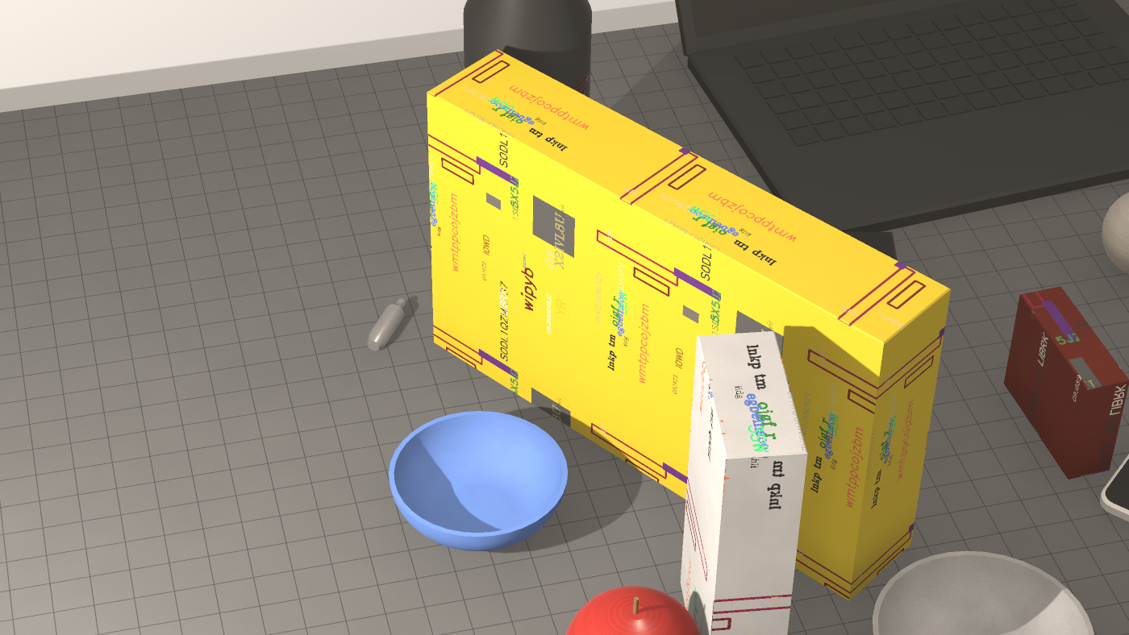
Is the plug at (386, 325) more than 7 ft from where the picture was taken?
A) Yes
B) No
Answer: B
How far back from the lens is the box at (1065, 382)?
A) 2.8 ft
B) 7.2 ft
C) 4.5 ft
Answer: C
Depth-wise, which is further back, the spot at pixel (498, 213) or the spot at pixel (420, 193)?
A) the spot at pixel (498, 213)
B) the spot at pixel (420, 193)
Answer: B
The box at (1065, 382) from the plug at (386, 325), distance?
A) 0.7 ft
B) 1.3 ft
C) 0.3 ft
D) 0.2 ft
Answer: B
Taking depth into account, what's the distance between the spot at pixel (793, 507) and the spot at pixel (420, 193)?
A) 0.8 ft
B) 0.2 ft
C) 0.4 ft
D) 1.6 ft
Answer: D
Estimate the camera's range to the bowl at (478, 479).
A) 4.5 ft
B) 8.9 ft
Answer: A
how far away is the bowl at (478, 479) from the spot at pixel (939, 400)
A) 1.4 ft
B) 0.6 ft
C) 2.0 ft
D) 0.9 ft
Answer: D
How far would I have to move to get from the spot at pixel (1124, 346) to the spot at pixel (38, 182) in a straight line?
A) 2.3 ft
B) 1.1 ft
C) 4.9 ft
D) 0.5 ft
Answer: A
